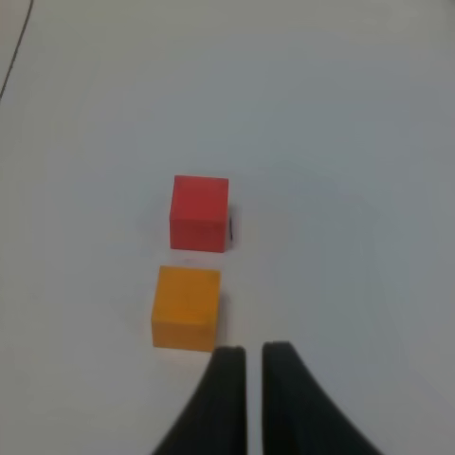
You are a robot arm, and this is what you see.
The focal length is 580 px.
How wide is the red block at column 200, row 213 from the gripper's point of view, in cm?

Just about 4.1 cm.

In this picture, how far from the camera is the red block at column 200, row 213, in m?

Somewhere near 0.404 m.

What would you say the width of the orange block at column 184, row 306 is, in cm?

The orange block at column 184, row 306: about 4.0 cm.

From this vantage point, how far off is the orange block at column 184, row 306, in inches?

The camera is 14.2 in from the orange block at column 184, row 306.

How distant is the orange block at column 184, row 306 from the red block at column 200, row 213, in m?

It's about 0.073 m.

